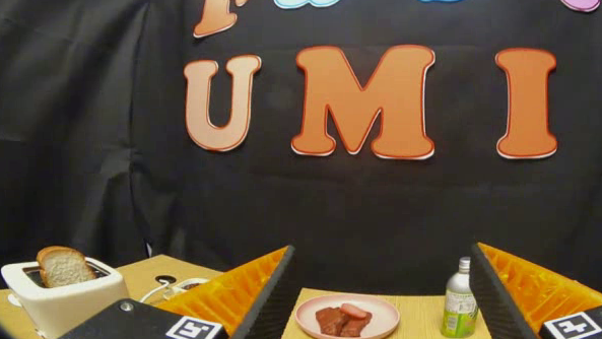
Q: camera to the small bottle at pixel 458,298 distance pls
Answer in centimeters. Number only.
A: 47.7
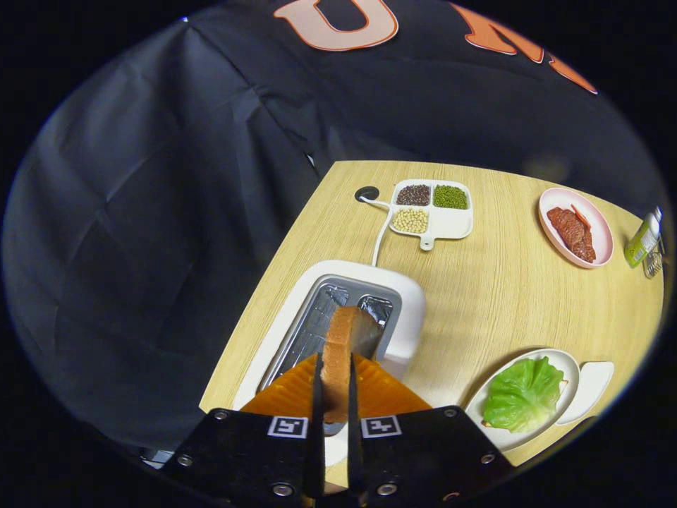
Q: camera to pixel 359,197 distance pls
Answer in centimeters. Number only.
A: 50.7
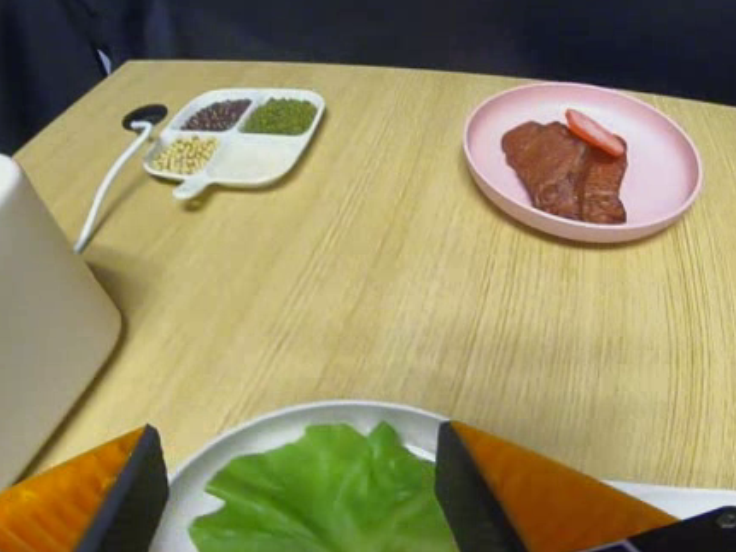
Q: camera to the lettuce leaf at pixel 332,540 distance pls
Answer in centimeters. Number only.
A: 24.0
